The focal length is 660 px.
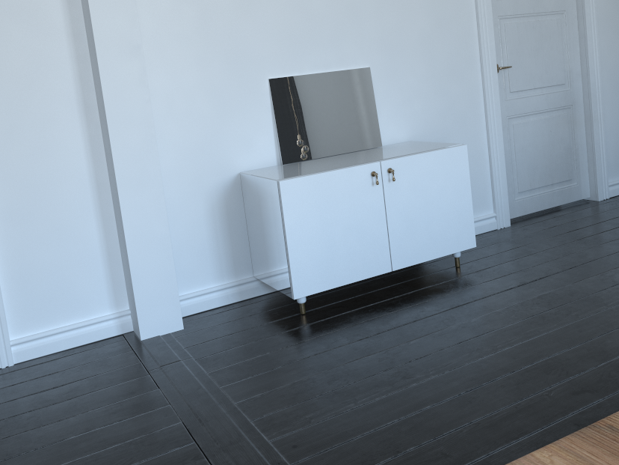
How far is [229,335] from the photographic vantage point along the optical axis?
3.38 m

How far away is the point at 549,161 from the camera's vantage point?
16.1 feet

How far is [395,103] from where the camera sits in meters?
4.16

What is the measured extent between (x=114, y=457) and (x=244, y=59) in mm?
2170

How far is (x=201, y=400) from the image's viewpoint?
2731 mm

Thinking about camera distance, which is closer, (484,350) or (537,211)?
(484,350)

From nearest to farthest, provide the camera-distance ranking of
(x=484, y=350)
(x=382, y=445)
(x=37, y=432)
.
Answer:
1. (x=382, y=445)
2. (x=37, y=432)
3. (x=484, y=350)

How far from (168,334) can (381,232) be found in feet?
4.05

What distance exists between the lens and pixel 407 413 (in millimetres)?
2440

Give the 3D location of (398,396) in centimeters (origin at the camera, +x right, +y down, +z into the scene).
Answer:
(34, 61, 257)

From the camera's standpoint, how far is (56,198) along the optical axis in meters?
3.34

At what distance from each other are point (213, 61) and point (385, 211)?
126 cm

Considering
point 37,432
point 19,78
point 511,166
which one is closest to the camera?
point 37,432

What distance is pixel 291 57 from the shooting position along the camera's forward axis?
379 cm

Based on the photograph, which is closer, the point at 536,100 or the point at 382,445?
the point at 382,445

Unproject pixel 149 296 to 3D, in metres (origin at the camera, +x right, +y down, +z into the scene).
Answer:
(-0.81, 0.32, 3.44)

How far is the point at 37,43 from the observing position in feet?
10.4

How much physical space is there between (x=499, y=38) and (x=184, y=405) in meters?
3.30

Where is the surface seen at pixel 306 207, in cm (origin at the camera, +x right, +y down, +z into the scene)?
(-1, -13, 336)

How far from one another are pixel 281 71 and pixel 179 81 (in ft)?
2.00

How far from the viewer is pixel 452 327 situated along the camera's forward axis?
3.12 meters

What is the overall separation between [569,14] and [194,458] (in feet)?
13.7

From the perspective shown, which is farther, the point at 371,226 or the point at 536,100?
the point at 536,100
